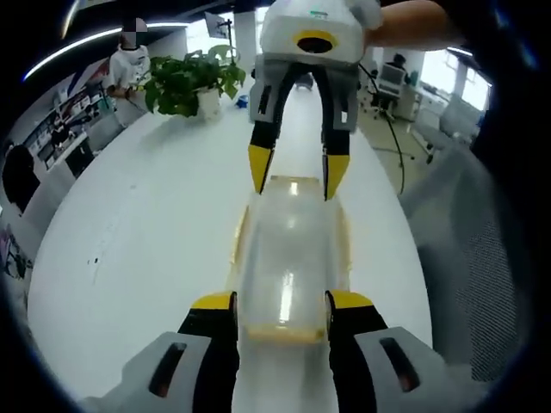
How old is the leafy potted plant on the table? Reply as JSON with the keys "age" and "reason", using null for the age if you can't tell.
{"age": null, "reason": "A photo of the plant does not show how old it is."}
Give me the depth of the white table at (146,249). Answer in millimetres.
237
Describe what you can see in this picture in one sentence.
Two grippers with yellow-tipped black fingers are at a clear, box-like object with yellowish ends on a white table, with a potted plant and people in an office behind.
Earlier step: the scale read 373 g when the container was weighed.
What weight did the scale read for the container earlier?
It read 373 g.
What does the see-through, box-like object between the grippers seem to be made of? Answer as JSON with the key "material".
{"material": "clear plastic"}
